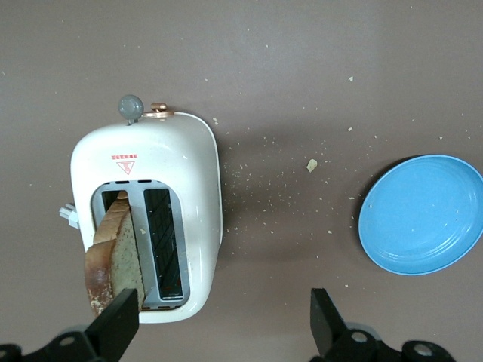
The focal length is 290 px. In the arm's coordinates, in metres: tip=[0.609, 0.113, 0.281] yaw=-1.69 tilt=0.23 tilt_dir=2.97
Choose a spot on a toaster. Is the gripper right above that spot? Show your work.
Toaster: at (158, 156)
Spot straight below the gripper: (238, 165)
Error right in the picture ≈ -0.069 m
Error up in the picture ≈ 0.052 m
Picture right, in the arm's axes = (cos(yaw), sin(yaw)) = (cos(-1.69), sin(-1.69)) = (-0.119, -0.993)
Picture up, in the arm's axes = (-sin(yaw), cos(yaw)) = (0.993, -0.119)
Move = error right × picture right + error up × picture up = -0.069 × (-0.119, -0.993) + 0.052 × (0.993, -0.119) = (0.060, 0.062) m
Target = tip + move = (0.609, 0.113) + (0.060, 0.062) = (0.669, 0.175) m
Length of the move = √(0.060² + 0.062²) = 0.086 m
Lined up (within 0.02 m)? 0.086 ≥ 0.02, so no
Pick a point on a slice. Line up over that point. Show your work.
Slice: at (111, 268)
Spot straight below the gripper: (238, 165)
Error right in the picture ≈ -0.097 m
Error up in the picture ≈ -0.025 m
Picture right, in the arm's axes = (cos(yaw), sin(yaw)) = (cos(-1.69), sin(-1.69)) = (-0.119, -0.993)
Picture up, in the arm's axes = (-sin(yaw), cos(yaw)) = (0.993, -0.119)
Move = error right × picture right + error up × picture up = -0.097 × (-0.119, -0.993) + (-0.025) × (0.993, -0.119) = (-0.013, 0.099) m
Target = tip + move = (0.609, 0.113) + (-0.013, 0.099) = (0.596, 0.212) m
Length of the move = √((-0.013)² + 0.099²) = 0.100 m
Already lined up (within 0.02 m)? 0.100 ≥ 0.02, so no
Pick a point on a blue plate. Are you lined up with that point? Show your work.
Blue plate: at (421, 216)
Spot straight below the gripper: (238, 165)
Error right in the picture ≈ 0.287 m
Error up in the picture ≈ -0.086 m
Picture right, in the arm's axes = (cos(yaw), sin(yaw)) = (cos(-1.69), sin(-1.69)) = (-0.119, -0.993)
Picture up, in the arm's axes = (-sin(yaw), cos(yaw)) = (0.993, -0.119)
Move = error right × picture right + error up × picture up = 0.287 × (-0.119, -0.993) + (-0.086) × (0.993, -0.119) = (-0.120, -0.275) m
Target = tip + move = (0.609, 0.113) + (-0.120, -0.275) = (0.489, -0.162) m
Length of the move = √((-0.120)² + (-0.275)²) = 0.300 m
Lined up (within 0.02 m)? 0.300 ≥ 0.02, so no
